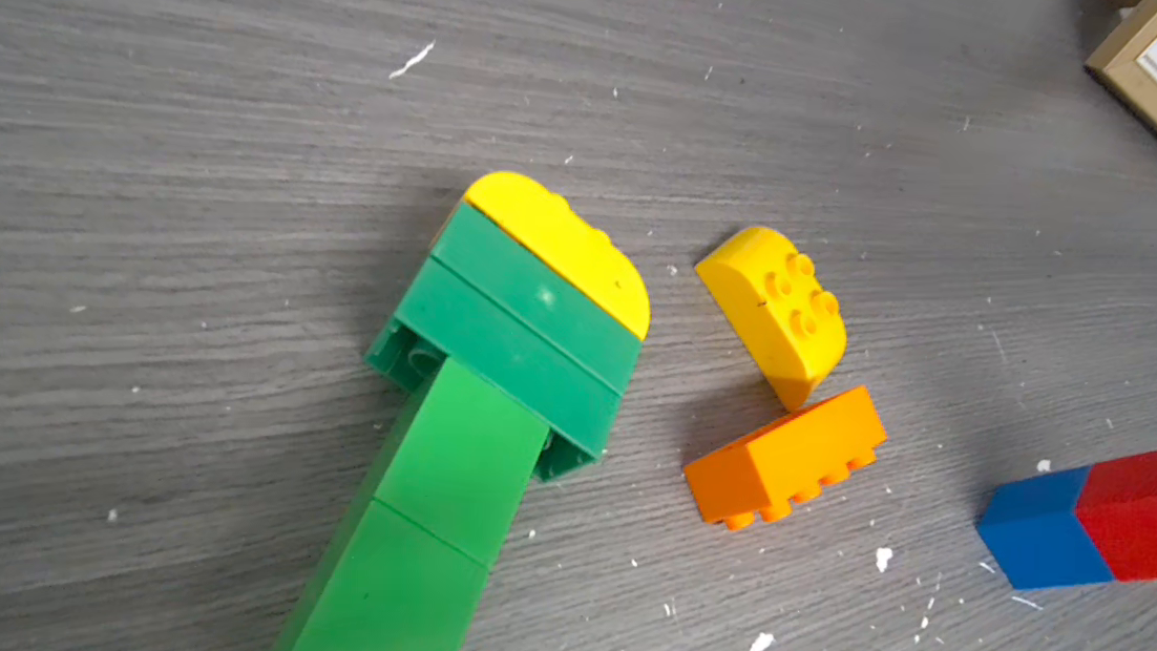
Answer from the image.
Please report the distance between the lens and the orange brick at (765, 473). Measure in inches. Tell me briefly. The estimated depth of the orange brick at (765, 473) from the camera is 8.2 inches.
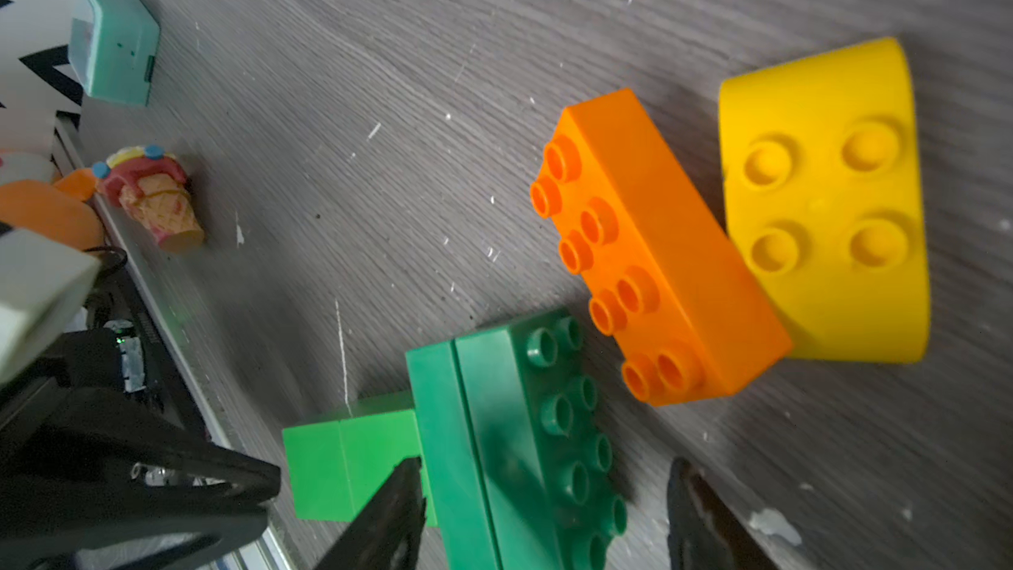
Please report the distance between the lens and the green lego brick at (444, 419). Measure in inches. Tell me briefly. The estimated depth of the green lego brick at (444, 419) from the camera is 4.4 inches.
